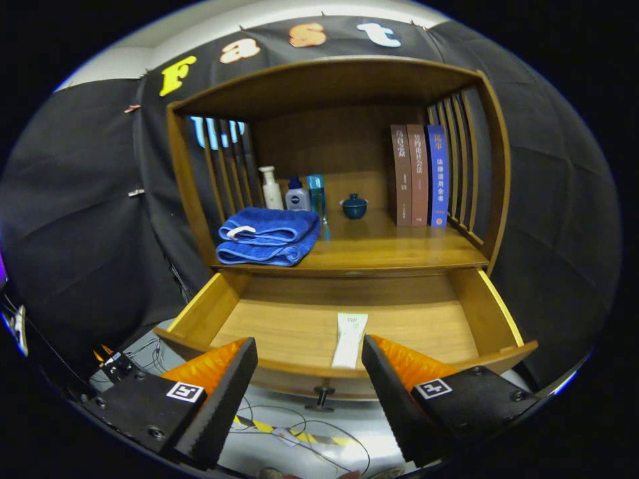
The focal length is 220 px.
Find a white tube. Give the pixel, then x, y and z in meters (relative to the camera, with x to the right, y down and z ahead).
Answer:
[349,339], at (0.050, 0.187, 0.319)

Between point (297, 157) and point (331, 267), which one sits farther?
point (297, 157)

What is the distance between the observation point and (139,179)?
0.942 meters

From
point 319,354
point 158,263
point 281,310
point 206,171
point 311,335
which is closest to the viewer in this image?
point 319,354

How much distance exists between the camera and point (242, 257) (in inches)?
15.11

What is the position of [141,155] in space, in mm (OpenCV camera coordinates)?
(-1054, -602, 877)

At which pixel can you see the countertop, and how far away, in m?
(398,249), 0.387 m

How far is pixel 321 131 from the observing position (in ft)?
1.829

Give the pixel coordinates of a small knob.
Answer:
(320, 397)

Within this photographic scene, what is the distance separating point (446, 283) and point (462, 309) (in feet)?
0.294

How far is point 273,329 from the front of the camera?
1.200 ft

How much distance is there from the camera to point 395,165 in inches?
16.84

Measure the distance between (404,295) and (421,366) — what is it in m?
0.346

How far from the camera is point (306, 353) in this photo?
31.0 cm

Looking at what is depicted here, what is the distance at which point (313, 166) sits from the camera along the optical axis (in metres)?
0.614

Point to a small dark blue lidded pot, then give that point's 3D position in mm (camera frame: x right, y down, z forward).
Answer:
(354, 206), at (87, -94, 534)

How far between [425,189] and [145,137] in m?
1.449

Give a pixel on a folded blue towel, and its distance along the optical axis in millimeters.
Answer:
[267, 236], 388 millimeters

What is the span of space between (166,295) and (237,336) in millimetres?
1238

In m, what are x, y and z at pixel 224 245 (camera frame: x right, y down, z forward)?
(-0.177, 0.011, 0.380)

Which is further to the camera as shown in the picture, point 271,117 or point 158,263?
point 158,263

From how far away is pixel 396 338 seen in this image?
31.5 centimetres
